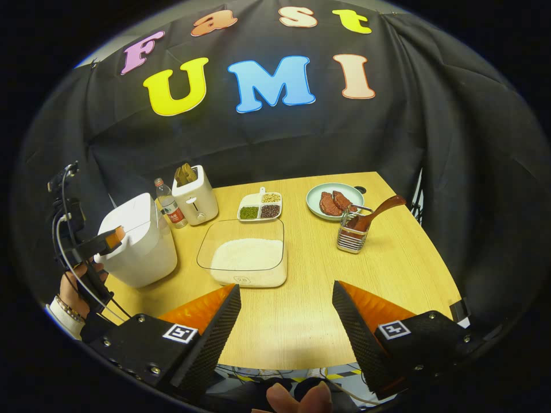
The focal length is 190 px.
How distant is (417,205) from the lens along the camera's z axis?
85.6 cm

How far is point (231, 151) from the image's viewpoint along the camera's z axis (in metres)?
0.778

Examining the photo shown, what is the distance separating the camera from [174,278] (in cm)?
44.4

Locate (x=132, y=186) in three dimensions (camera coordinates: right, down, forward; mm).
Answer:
(-801, -131, 799)

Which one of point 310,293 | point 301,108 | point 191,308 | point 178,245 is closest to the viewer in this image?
point 191,308

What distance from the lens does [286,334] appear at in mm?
292

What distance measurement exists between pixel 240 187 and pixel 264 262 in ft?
1.487

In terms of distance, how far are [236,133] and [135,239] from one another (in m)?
0.607

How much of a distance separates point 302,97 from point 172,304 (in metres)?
0.932

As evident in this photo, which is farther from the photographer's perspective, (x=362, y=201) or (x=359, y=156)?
(x=359, y=156)

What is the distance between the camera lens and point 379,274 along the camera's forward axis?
0.368 meters

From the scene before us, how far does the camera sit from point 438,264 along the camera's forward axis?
13.01 inches

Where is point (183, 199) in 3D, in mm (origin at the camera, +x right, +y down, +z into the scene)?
(-295, -25, 544)

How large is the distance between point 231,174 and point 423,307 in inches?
36.27

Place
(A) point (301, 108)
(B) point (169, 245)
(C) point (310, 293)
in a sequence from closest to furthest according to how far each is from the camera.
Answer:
(C) point (310, 293) < (B) point (169, 245) < (A) point (301, 108)

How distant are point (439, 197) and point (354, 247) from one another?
0.585m

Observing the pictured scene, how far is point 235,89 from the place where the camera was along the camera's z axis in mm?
594

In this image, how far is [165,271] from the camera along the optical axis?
421 mm

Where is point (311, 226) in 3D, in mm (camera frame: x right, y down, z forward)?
(108, 68, 546)

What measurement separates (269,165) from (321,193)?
0.312m

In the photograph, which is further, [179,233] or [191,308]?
[179,233]

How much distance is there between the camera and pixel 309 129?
0.731 m
